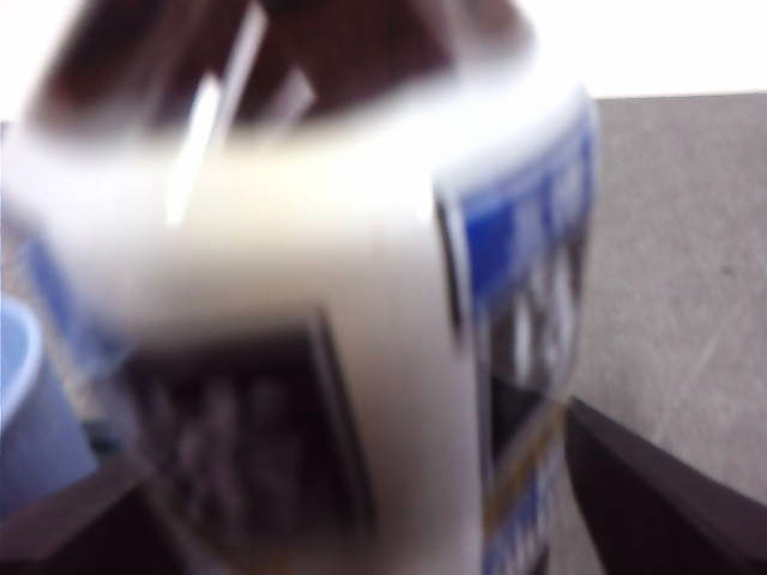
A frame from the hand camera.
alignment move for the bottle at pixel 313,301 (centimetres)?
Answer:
Left: 0.8 centimeters, then up: 5.5 centimeters.
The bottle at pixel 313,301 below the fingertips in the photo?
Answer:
No.
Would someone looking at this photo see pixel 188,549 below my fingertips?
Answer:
Yes.
